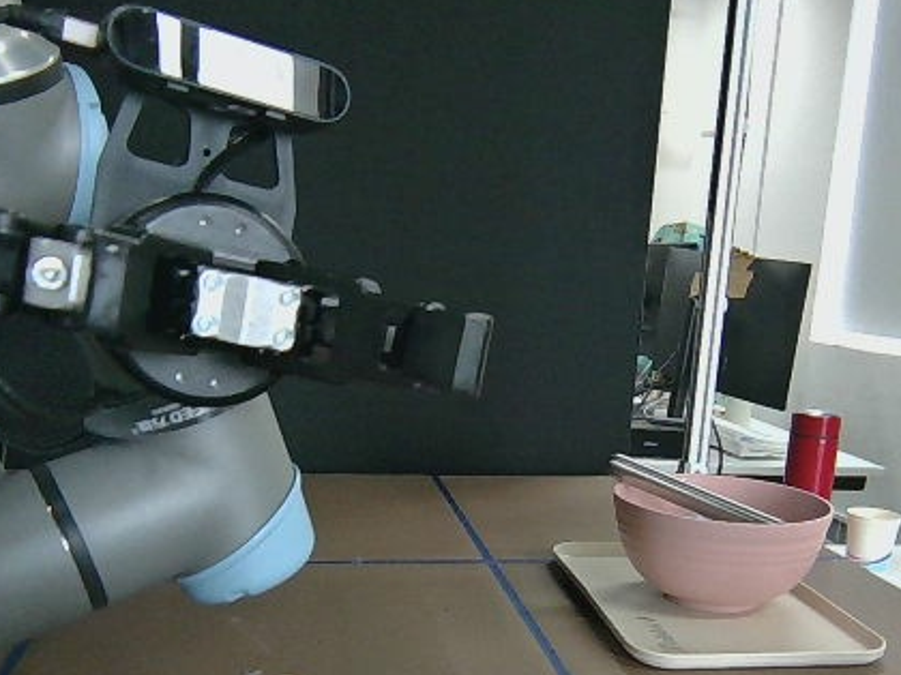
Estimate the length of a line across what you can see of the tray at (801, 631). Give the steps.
True span ≈ 25.3 cm
Opposite edges: (586, 594), (875, 657)
Span in pixels = √((875 − 586)² + (657 − 594)²) = 296 px
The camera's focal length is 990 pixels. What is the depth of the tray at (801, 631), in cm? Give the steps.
Depth = focal length × true span / span in pixels = 990 × 25.3 / 296 = 84.6 cm
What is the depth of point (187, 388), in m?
0.366
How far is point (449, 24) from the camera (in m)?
1.273
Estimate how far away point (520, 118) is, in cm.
132.2
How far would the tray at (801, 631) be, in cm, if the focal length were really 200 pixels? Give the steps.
Depth = focal length × true span / span in pixels = 200 × 25.3 / 296 = 17.1 cm
